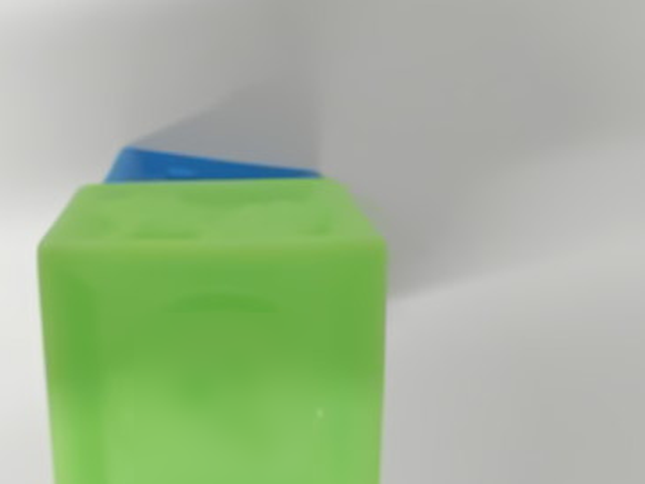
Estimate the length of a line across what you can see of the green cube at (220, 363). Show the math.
Physical size: about 5.4 cm
Opposite edges: (46, 366), (382, 361)
Apparent size = sqrt((382 - 46)^2 + (366 - 361)^2) = 336 px
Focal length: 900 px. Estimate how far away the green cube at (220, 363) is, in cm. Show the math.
Distance from the camera = focal length * physical size / apparent size = 900 * 5.4 / 336 = 14.5 cm
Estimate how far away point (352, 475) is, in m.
0.151
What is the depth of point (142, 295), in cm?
14.1
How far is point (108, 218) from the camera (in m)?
0.159
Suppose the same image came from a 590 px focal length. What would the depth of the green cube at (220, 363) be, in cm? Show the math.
Distance from the camera = focal length * physical size / apparent size = 590 * 5.4 / 336 = 9.5 cm
